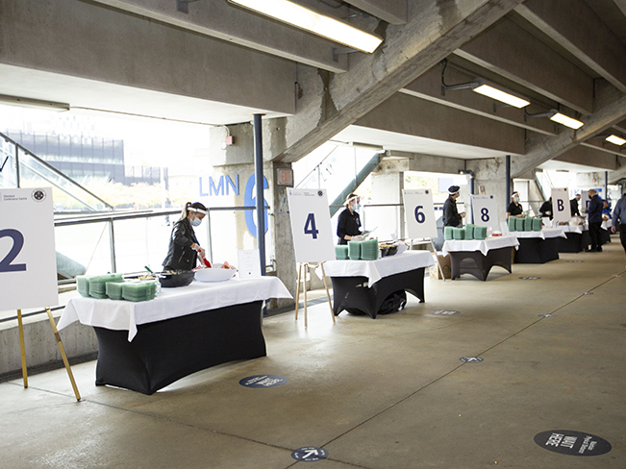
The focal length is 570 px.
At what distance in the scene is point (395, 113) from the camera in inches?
398

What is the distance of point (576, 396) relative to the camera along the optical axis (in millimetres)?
4136

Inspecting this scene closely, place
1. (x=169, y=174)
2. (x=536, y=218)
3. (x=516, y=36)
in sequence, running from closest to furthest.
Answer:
(x=516, y=36) < (x=536, y=218) < (x=169, y=174)

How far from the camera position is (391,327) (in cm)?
664

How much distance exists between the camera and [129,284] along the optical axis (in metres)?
4.25

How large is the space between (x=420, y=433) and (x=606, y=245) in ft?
54.7

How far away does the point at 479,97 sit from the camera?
11.3 metres

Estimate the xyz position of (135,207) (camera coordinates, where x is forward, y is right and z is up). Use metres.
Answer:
(8.73, -2.74, 0.42)

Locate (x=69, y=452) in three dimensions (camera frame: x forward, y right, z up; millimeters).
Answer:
(3347, -1444, -1293)

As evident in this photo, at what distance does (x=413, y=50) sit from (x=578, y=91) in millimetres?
7285

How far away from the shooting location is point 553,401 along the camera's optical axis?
404 cm

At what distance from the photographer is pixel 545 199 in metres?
24.9

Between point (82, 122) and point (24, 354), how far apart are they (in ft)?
16.0

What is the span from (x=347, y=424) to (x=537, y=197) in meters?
20.9

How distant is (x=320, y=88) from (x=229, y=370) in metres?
4.19

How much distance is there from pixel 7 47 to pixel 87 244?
2997 mm

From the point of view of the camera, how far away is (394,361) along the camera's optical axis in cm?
516

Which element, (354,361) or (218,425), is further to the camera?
(354,361)

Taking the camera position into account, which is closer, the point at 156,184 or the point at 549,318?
the point at 549,318

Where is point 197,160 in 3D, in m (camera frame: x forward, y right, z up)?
(17.32, -3.52, 2.24)

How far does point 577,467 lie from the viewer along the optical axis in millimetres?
3019

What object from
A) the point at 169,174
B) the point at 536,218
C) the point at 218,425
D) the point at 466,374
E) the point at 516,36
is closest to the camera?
the point at 218,425
